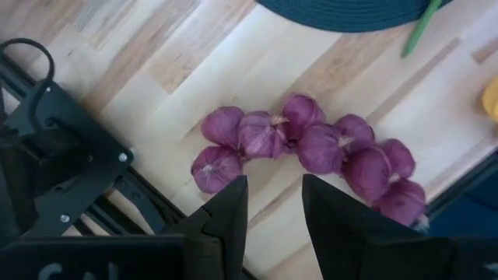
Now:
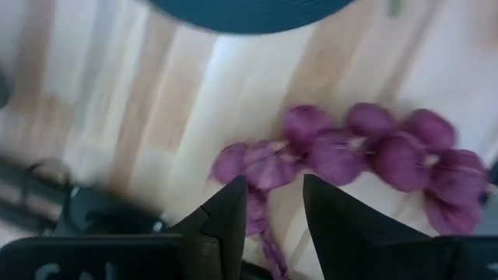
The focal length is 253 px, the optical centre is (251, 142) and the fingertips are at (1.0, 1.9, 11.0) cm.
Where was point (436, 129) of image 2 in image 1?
[403, 158]
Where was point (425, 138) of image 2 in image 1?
[393, 161]
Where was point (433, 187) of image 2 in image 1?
[381, 204]
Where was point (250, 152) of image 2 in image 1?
[250, 115]
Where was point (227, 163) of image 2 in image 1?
[223, 119]
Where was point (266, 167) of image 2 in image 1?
[260, 134]
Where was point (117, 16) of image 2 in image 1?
out of view
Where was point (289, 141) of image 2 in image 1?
[288, 120]
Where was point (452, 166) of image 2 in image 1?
[405, 191]
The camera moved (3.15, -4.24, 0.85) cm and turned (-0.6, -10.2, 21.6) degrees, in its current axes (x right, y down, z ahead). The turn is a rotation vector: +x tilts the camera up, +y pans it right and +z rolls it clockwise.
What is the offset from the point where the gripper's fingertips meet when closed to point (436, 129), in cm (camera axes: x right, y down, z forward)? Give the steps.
Match in image 1: (403, 158)
Lens distortion: small
Without the rotation = (403, 158) rotated by (0.6, 10.2, -21.6) degrees = (465, 83)
Shift in y = 83 - 129 = -46 px
Pixels from centre = 83 - 142 = -59 px
Depth = (focal length * move down - pixels from centre * move ahead) / shift = (253 * (-4.24) - (-59) * 0.85) / (-46) = (-1072.72 - (-50.15)) / (-46) = -1022.57 / (-46) = 22.2 cm
Right of the camera ~ 16.4 cm
Down from the camera ~ -1.2 cm
Offset = (right, down, depth) - fingertips = (16.4, -1.2, 22.2) - (1.0, 1.9, 11.0) = (15.4, -3.1, 11.2) cm
Between the fingers? no
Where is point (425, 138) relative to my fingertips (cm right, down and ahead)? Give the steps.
Match in image 1: (393, 161)
Lens distortion: small
Without the rotation = (393, 161) rotated by (0.6, 10.2, -21.6) degrees = (455, 91)
Shift in y = 91 - 138 = -47 px
Pixels from centre = 91 - 142 = -51 px
Depth = (focal length * move down - pixels from centre * move ahead) / shift = (253 * (-4.24) - (-51) * 0.85) / (-47) = (-1072.72 - (-43.35)) / (-47) = -1029.37 / (-47) = 21.9 cm
Right of the camera = (x - centre x) * depth / focal length = (425 - 251) * 21.9 / 253 = 15.1 cm
Down from the camera = (y - centre y) * depth / focal length = (138 - 142) * 21.9 / 253 = -0.3 cm
Offset = (right, down, depth) - fingertips = (15.1, -0.3, 21.9) - (1.0, 1.9, 11.0) = (14.1, -2.2, 10.9) cm
Between the fingers? no
